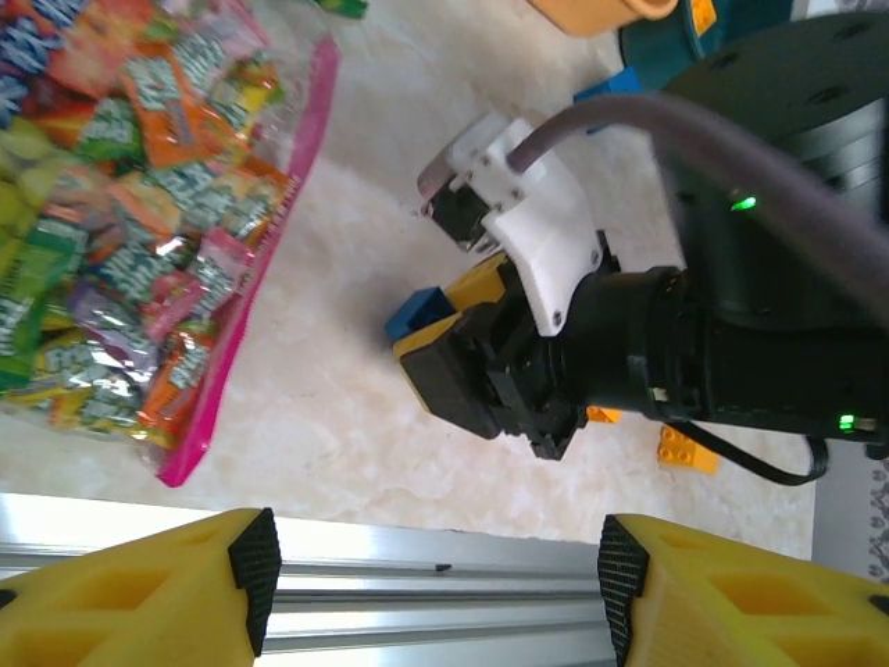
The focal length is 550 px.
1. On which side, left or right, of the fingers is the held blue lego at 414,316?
Left for the held blue lego at 414,316.
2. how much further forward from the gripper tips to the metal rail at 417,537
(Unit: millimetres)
It's 162 millimetres.
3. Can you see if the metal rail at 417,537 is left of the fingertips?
Yes
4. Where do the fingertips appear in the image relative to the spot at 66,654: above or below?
In the image, the fingertips are above the spot at 66,654.
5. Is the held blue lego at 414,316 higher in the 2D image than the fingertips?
Yes.
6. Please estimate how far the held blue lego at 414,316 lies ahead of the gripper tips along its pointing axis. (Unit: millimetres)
About 191 millimetres along the axis.
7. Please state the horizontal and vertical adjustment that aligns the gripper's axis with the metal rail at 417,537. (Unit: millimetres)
You'd move 12 millimetres left and 168 millimetres down.
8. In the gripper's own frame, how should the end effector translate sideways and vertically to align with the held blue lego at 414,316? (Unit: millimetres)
Shift 13 millimetres left and 42 millimetres down.
